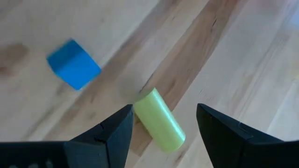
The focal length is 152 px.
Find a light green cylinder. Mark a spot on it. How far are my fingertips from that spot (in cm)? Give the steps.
Where the fingertips would meet: at (167, 110), depth ~ 10.9 cm
Light green cylinder: at (158, 121), depth ~ 14.3 cm
Forward = object depth - fingertip depth = 14.3 - 10.9 = 3.4 cm
Right of the fingertips ~ -0.4 cm
Down from the fingertips ~ 1.6 cm
Straight-line distance = sqrt(forward**2 + right**2 + down**2) = sqrt(3.4**2 + (-0.4)**2 + 1.6**2) = 3.8 cm
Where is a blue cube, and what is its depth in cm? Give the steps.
Position in the image: (73, 64)
Edges: (58, 48), (88, 82)
Span in pixels = sqrt((88 - 58)**2 + (82 - 48)**2) = 45 px
True span ~ 4.0 cm
Distance = focal length * true span / span in pixels = 152 * 4.0 / 45 = 13.5 cm
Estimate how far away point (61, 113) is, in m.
0.14
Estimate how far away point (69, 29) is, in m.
0.14
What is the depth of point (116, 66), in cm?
15.4
